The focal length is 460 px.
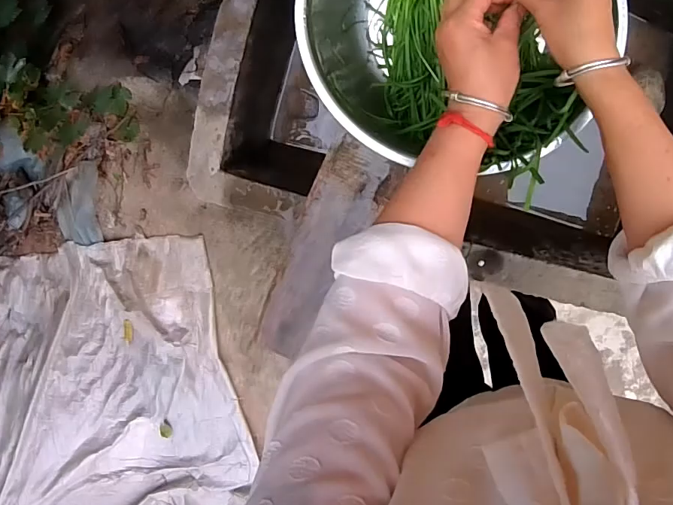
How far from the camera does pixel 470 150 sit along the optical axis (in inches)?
13.60

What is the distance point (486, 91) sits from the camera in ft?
1.098

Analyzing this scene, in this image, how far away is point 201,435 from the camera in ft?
4.915

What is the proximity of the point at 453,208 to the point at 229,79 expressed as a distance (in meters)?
0.404

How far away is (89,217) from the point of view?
1374mm

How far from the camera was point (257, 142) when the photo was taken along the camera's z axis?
742 millimetres

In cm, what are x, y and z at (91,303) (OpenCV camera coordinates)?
(-87.8, 20.1, 147.8)

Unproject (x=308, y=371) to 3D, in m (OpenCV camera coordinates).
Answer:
(-0.021, 0.084, 0.322)

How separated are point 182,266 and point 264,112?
799 millimetres

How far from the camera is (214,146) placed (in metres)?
0.633

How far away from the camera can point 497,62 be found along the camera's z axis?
327mm

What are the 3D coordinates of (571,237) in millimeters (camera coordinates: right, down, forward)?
(387, -18, 700)

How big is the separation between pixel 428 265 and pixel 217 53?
0.444 meters

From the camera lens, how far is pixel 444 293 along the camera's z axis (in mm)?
339

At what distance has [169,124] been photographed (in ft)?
4.093

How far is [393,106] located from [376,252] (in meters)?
0.245
